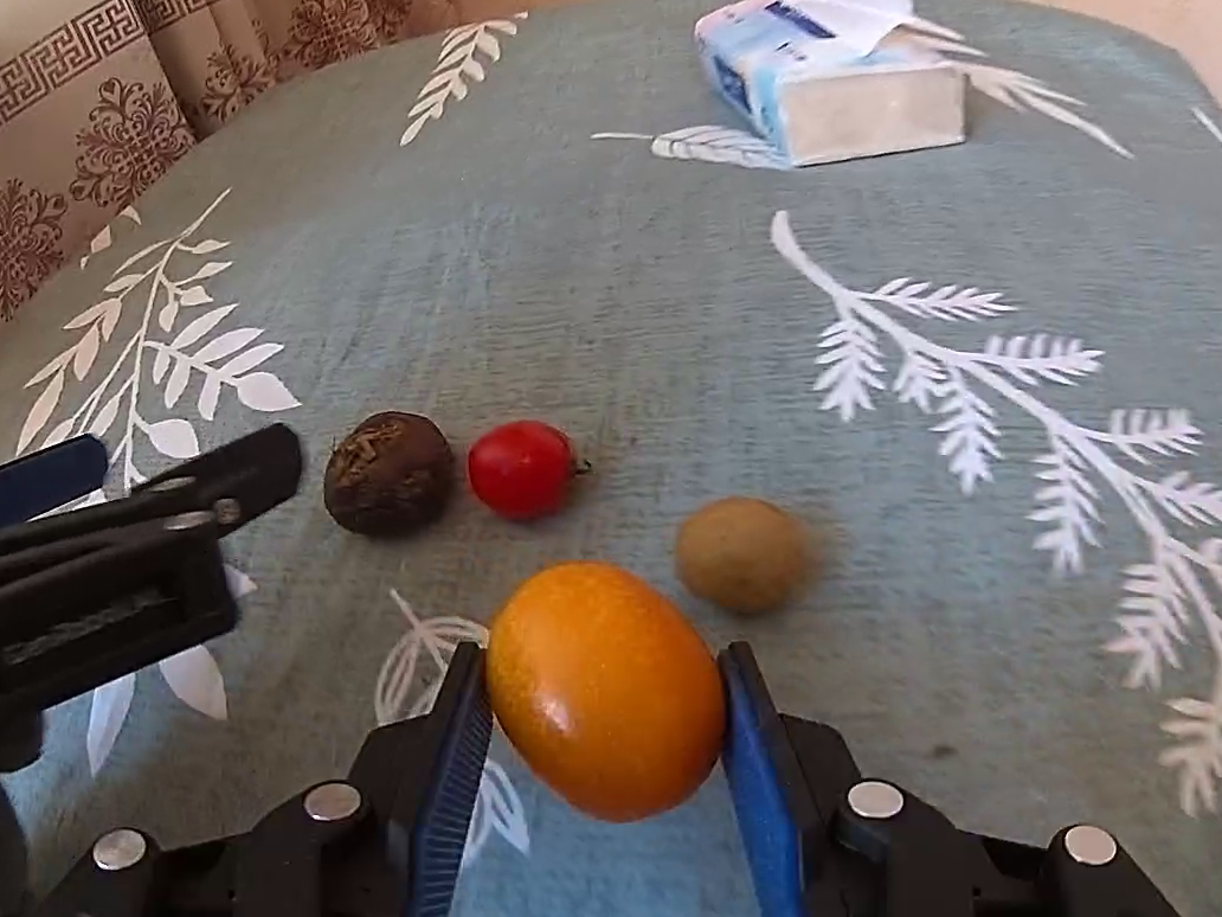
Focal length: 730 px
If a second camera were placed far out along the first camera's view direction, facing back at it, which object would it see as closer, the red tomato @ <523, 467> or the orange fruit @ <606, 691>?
The red tomato
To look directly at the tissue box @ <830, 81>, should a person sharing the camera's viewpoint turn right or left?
Right
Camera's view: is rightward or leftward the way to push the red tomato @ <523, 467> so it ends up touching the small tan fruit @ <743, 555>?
Rightward
